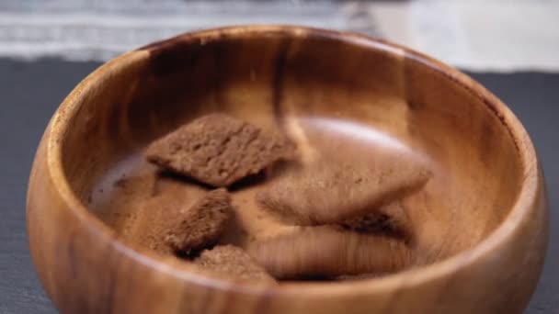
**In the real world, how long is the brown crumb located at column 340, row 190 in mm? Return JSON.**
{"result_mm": 52}

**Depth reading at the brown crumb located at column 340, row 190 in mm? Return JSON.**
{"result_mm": 316}

